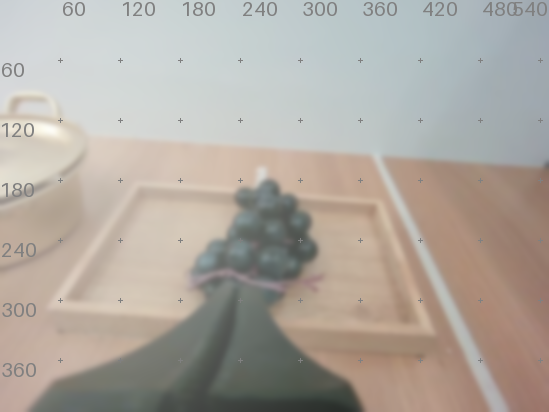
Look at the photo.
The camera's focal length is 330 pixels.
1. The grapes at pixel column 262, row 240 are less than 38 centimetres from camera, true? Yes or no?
Yes
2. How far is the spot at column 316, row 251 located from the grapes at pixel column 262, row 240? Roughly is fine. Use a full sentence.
Going straight from the spot at column 316, row 251 to the grapes at pixel column 262, row 240 covers 5 centimetres.
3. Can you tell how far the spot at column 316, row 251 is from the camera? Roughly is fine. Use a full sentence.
The depth of the spot at column 316, row 251 is 27 centimetres.
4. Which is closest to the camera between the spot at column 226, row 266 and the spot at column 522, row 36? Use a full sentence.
When the spot at column 226, row 266 and the spot at column 522, row 36 are compared by distance to the camera, the closer is the spot at column 226, row 266.
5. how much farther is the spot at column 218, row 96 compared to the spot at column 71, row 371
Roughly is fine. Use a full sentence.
Along the depth axis, the spot at column 218, row 96 lies beyond the spot at column 71, row 371 by 23 centimetres.
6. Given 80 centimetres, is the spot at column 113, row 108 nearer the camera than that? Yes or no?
Yes
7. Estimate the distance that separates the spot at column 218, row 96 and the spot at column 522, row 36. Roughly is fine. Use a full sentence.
The 3D distance between the spot at column 218, row 96 and the spot at column 522, row 36 comes to 38 centimetres.
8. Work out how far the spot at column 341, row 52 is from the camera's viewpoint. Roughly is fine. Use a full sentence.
The distance between the camera and the spot at column 341, row 52 comes out to 41 centimetres.
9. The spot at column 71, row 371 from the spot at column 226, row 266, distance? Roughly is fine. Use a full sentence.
The 3D distance between the spot at column 71, row 371 and the spot at column 226, row 266 comes to 12 centimetres.
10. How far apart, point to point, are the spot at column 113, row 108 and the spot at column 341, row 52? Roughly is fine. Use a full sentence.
From the spot at column 113, row 108 to the spot at column 341, row 52 it is 31 centimetres.
